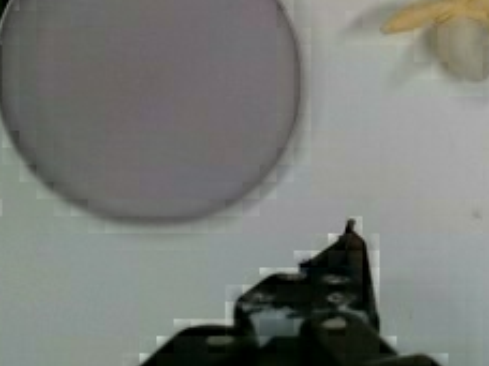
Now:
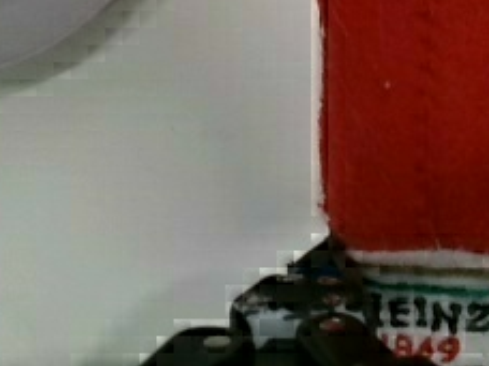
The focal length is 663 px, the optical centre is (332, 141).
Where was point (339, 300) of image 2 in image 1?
on the gripper
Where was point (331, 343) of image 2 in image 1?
on the gripper
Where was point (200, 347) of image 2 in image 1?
on the gripper
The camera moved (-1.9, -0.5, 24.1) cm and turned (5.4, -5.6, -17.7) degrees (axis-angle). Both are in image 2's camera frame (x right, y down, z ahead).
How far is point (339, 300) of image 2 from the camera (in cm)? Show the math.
Match in image 1: it moves with the camera, so can't triangulate
Depth ≈ 12.3 cm
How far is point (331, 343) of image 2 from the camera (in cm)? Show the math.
Match in image 1: it moves with the camera, so can't triangulate
Depth ≈ 10.5 cm
